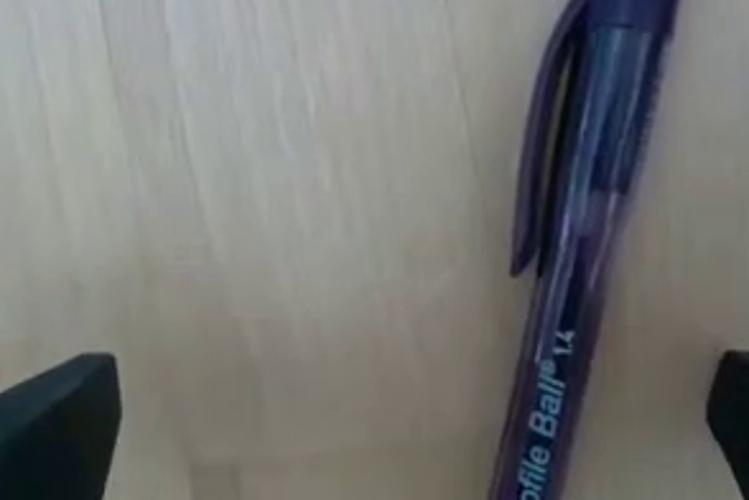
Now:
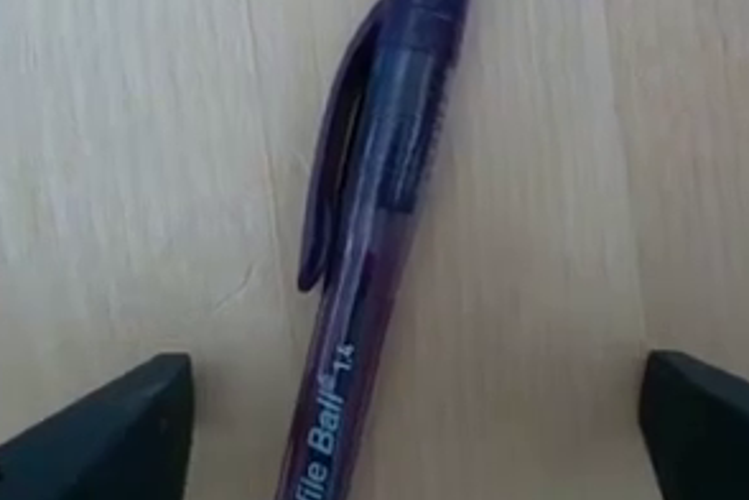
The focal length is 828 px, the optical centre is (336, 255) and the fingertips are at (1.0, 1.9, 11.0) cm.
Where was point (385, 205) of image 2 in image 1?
[600, 187]
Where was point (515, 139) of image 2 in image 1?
[731, 112]
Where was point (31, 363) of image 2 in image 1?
[241, 351]
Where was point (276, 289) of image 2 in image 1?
[484, 276]
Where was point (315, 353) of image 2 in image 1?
[532, 338]
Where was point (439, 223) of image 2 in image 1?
[654, 204]
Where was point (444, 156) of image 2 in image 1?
[659, 136]
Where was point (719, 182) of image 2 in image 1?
out of view
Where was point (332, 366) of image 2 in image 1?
[551, 351]
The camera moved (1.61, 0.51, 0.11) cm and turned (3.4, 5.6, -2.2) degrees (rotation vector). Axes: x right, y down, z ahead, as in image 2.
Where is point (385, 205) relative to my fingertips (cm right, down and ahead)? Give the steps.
Match in image 1: (600, 187)
Lens distortion: small
With the camera's turn undone = (600, 187) rotated by (-3.4, -5.6, 2.2) degrees = (514, 246)
Shift in x = 514 - 385 = 129 px
Pixels from centre = 514 - 336 = 178 px
Depth = (focal length * move right - pixels from centre * move ahead) / shift = (828 * 1.61 - 178 * 0.11) / 129 = (1333.08 - 19.58) / 129 = 1313.5 / 129 = 10.2 cm
Right of the camera = (x - centre x) * depth / focal length = (385 - 336) * 10.2 / 828 = 0.6 cm
Down from the camera = (y - centre y) * depth / focal length = (205 - 255) * 10.2 / 828 = -0.6 cm
From the fingertips = (right, down, depth) - fingertips = (0.6, -0.6, 10.2) - (1.0, 1.9, 11.0) = (-0.4, -2.5, -0.8) cm
Is that point where the fingertips would close? no
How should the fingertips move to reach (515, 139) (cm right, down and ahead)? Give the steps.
Match in image 1: (731, 112)
Lens distortion: small
With the camera's turn undone = (731, 112) rotated by (-3.4, -5.6, 2.2) degrees = (637, 180)
Shift in x = 637 - 515 = 122 px
Pixels from centre = 637 - 336 = 301 px
Depth = (focal length * move right - pixels from centre * move ahead) / shift = (828 * 1.61 - 301 * 0.11) / 122 = (1333.08 - 33.11) / 122 = 1299.97 / 122 = 10.7 cm
Right of the camera = (x - centre x) * depth / focal length = (515 - 336) * 10.7 / 828 = 2.3 cm
Down from the camera = (y - centre y) * depth / focal length = (139 - 255) * 10.7 / 828 = -1.5 cm
From the fingertips = (right, down, depth) - fingertips = (2.3, -1.5, 10.7) - (1.0, 1.9, 11.0) = (1.3, -3.4, -0.3) cm
Is that point where the fingertips would close? no
